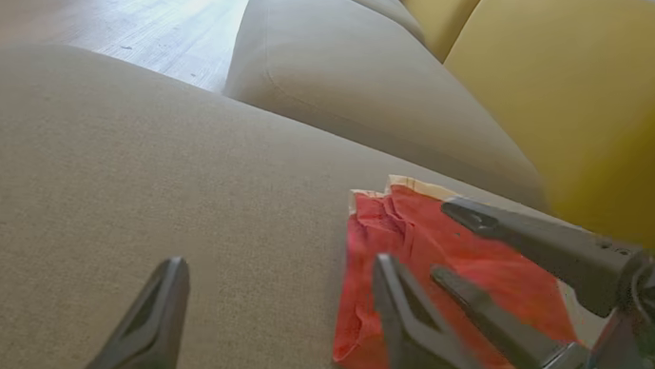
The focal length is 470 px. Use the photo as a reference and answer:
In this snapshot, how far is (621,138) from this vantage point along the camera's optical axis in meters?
0.816

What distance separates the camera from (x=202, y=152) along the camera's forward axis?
36.1cm

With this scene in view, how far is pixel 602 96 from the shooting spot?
90.1cm

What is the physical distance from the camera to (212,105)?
0.461 metres

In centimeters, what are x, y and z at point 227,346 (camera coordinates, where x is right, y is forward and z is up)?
(-5.0, 22.2, -8.1)

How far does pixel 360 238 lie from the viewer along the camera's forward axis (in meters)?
0.285

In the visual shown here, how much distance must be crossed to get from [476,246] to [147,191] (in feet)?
0.699

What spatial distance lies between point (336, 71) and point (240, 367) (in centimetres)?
67.1

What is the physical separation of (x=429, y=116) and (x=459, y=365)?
0.778 meters

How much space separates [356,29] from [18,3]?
108.4cm

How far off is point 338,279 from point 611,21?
97.8 cm

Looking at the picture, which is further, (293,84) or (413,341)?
(293,84)

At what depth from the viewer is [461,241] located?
0.301 metres

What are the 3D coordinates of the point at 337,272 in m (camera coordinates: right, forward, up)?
(0.007, 0.301, -0.057)

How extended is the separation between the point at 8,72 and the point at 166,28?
1.556m

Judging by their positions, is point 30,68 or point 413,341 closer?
point 413,341

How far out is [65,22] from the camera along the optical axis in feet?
4.780

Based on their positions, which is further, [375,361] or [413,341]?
[375,361]

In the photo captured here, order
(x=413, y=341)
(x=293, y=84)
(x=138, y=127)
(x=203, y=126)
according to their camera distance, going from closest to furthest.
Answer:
(x=413, y=341), (x=138, y=127), (x=203, y=126), (x=293, y=84)

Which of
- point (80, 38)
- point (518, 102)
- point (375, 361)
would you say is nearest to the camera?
point (375, 361)

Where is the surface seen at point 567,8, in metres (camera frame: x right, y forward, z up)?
(0.555, 1.174, 0.408)

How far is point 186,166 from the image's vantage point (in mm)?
332

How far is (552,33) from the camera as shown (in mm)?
1163
